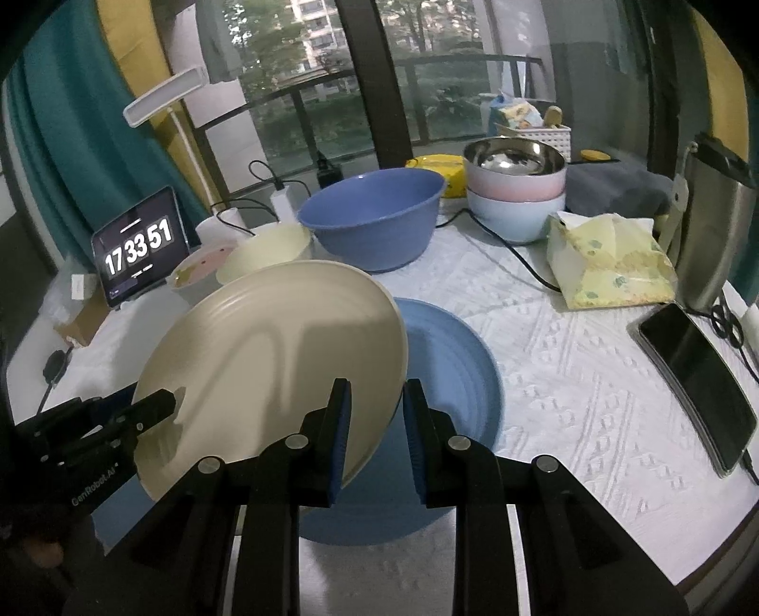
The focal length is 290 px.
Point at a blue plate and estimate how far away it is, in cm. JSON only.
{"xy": [378, 508], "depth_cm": 14.3}
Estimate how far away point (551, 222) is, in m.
0.240
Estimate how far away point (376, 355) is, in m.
0.162
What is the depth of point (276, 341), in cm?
20.1
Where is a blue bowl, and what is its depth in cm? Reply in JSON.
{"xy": [375, 221], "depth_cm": 24.3}
